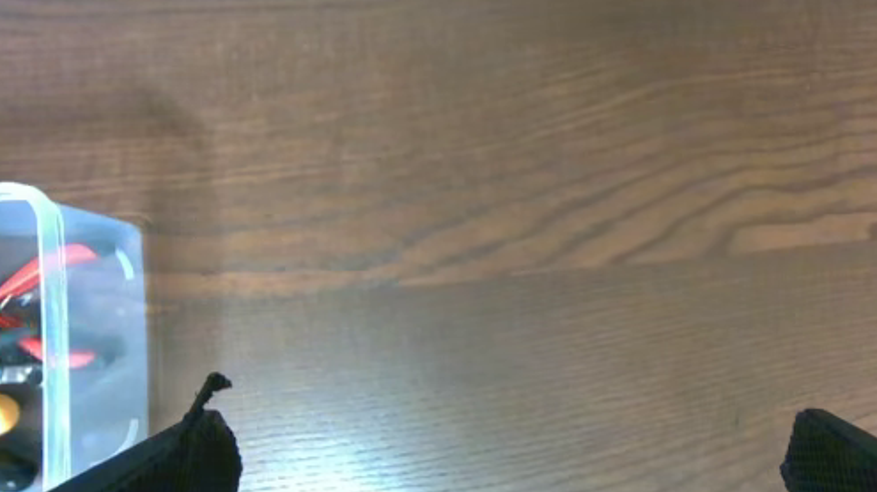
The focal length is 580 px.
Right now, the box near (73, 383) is 0.297 m from the gripper tips.
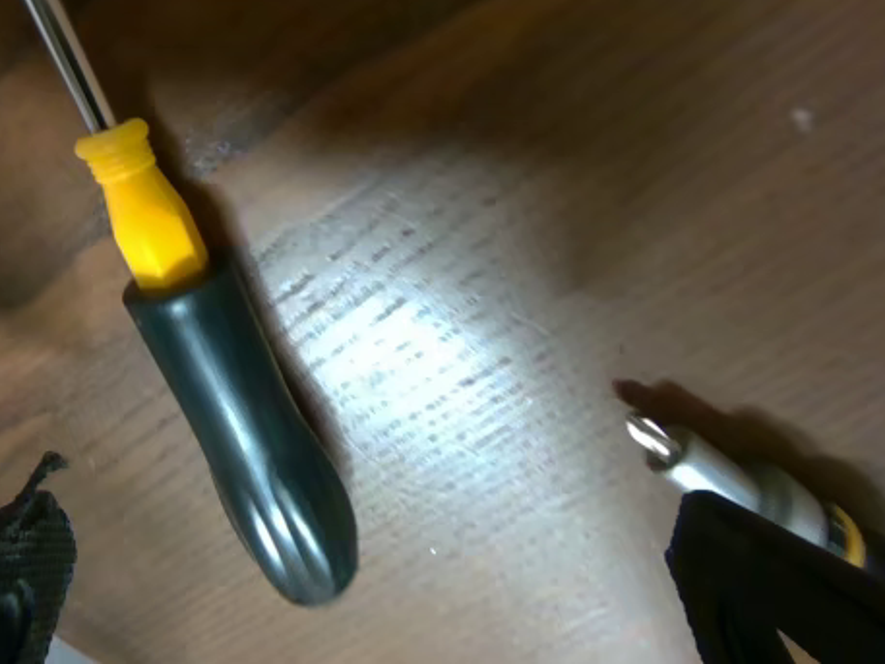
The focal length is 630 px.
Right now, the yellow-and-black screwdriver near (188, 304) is 0.045 m from the gripper tips.
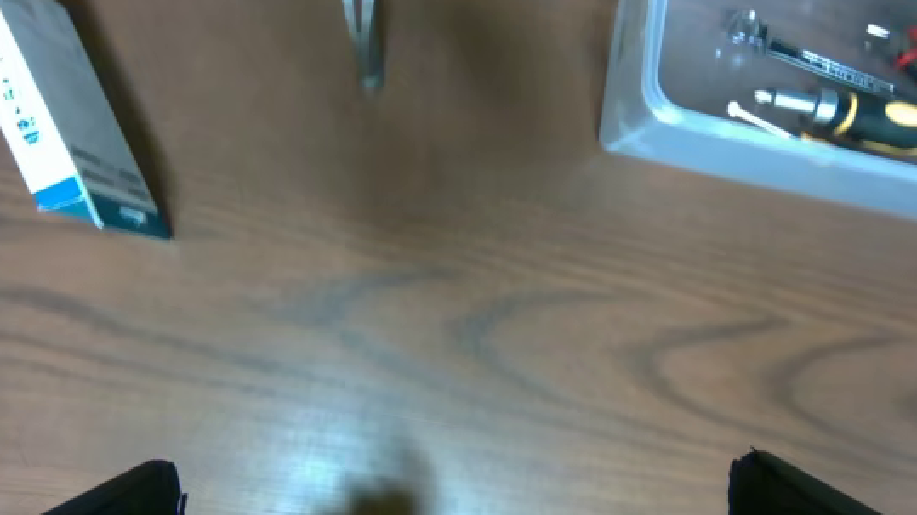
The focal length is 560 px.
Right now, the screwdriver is 0.394 m from the gripper tips.
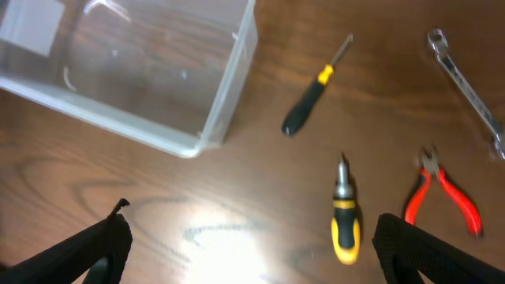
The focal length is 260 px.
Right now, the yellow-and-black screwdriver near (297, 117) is 0.238 m from the gripper tips.
